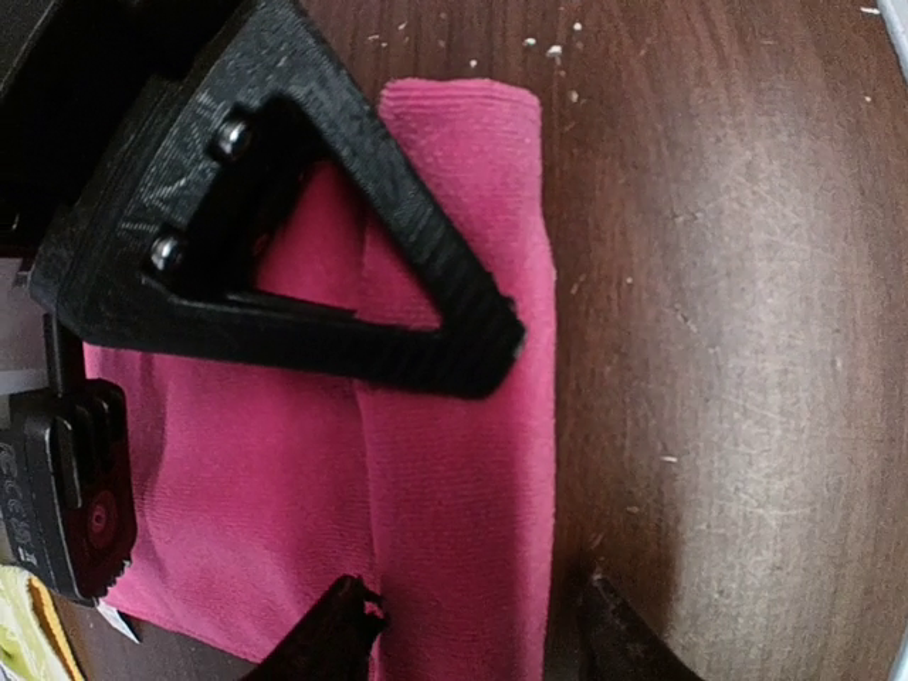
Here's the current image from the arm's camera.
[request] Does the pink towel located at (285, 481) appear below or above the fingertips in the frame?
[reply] Above
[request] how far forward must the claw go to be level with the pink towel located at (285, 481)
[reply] About 1.0in
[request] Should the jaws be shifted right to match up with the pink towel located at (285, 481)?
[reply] No
